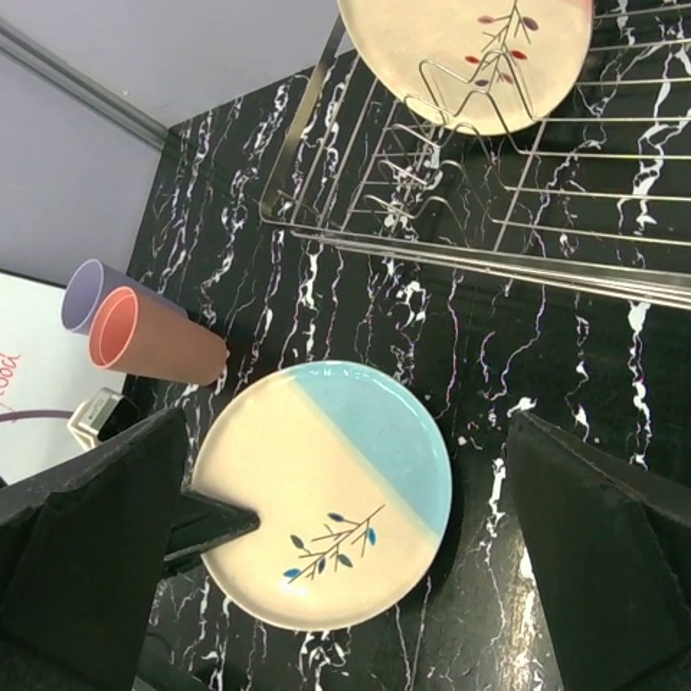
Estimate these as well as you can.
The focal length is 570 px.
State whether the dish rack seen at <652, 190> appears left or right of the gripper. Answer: right
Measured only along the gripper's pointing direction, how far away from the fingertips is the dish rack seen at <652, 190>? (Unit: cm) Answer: 26.2
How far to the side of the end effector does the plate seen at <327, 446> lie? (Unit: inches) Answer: 0.5 left
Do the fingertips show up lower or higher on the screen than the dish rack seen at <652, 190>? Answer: Lower
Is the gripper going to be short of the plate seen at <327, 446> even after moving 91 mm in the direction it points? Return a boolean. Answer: True
